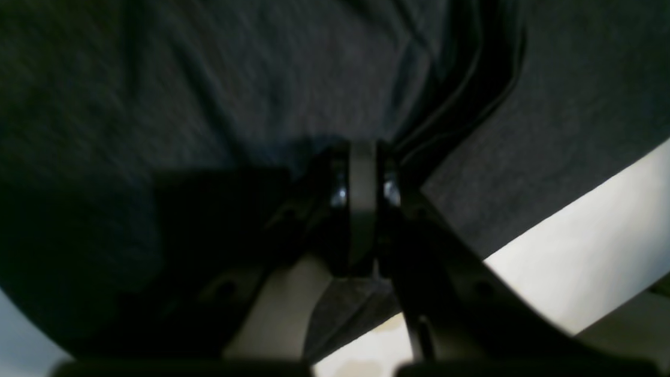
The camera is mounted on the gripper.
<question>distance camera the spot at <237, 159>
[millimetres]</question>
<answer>About 126 millimetres.</answer>
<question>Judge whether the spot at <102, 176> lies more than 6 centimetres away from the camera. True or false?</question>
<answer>True</answer>
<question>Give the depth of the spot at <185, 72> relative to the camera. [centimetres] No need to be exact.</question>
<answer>Close to 11 centimetres.</answer>
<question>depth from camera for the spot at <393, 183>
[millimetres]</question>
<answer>I'd estimate 94 millimetres.</answer>
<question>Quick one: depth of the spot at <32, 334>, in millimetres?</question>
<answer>Maybe 126 millimetres.</answer>
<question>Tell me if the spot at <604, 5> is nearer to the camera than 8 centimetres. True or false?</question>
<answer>False</answer>
